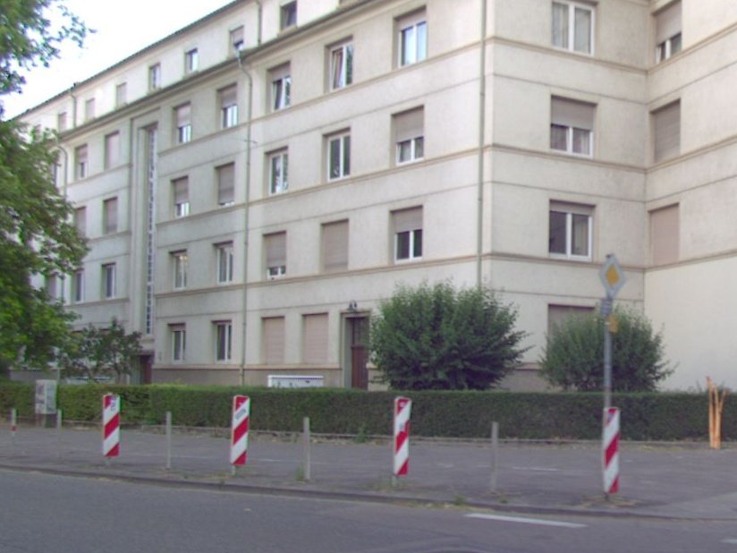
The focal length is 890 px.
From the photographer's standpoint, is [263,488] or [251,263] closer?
[263,488]

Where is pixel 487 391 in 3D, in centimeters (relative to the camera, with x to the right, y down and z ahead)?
(250, 232, 1851)

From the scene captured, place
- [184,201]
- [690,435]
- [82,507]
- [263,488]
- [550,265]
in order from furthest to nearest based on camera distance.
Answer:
[184,201] → [550,265] → [690,435] → [263,488] → [82,507]

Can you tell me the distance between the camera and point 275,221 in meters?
33.9

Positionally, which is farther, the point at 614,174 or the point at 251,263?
the point at 251,263

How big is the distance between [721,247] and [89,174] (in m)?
33.7

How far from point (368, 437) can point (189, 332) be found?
789 inches

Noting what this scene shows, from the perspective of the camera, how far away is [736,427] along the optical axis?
1716 cm

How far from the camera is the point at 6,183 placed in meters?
31.2

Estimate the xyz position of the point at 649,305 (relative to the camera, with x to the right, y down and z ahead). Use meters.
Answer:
(8.44, 0.79, 25.96)

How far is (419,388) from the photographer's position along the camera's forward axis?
69.2 ft

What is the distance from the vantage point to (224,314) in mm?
36318

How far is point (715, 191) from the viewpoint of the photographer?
76.8 feet

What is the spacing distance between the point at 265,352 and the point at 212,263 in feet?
17.1

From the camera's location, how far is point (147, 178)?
43.7 meters

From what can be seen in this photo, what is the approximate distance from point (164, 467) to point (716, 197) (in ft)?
52.0

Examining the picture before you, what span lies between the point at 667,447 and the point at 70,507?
1107 cm

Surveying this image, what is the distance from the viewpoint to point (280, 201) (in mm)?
33684

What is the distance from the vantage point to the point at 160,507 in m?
11.1

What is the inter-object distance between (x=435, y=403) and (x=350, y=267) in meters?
11.8

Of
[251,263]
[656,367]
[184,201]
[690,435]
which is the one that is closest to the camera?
[690,435]

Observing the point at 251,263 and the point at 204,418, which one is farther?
the point at 251,263

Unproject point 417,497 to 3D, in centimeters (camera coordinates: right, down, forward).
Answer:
(59, 259, 1073)
